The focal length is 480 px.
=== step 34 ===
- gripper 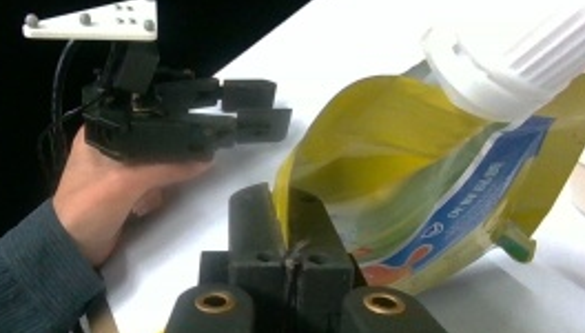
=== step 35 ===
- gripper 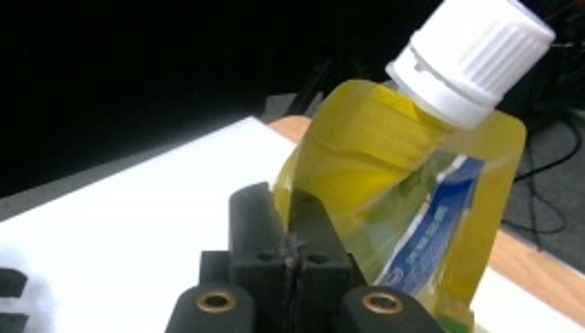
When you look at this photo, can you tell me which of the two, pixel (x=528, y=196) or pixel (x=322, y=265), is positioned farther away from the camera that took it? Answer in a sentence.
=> When pixel (x=528, y=196) and pixel (x=322, y=265) are compared by camera distance, the farther is pixel (x=528, y=196).
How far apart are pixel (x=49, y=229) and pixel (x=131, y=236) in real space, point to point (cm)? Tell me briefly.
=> The estimated distance from pixel (x=131, y=236) to pixel (x=49, y=229) is 8.3 centimeters.
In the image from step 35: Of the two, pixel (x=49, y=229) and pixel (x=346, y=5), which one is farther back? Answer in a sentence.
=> Comparing pixel (x=49, y=229) with pixel (x=346, y=5), the object at greater depth is pixel (x=346, y=5).
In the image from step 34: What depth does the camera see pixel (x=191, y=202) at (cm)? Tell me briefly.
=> Pixel (x=191, y=202) is at a depth of 36.9 centimeters.
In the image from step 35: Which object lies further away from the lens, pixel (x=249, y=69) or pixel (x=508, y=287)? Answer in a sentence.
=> Comparing how far pixel (x=249, y=69) and pixel (x=508, y=287) are from the camera, the farther is pixel (x=249, y=69).
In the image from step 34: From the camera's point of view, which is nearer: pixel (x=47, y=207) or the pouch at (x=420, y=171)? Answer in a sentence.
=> In the comparison between pixel (x=47, y=207) and the pouch at (x=420, y=171), the closer to the camera is the pouch at (x=420, y=171).
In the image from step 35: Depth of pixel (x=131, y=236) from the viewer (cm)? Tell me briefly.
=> Pixel (x=131, y=236) lies at roughly 41.9 centimeters from the camera.
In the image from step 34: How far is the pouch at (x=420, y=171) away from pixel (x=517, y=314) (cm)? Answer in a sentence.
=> Measured in 3D, the distance from the pouch at (x=420, y=171) to pixel (x=517, y=314) is 13.3 centimeters.
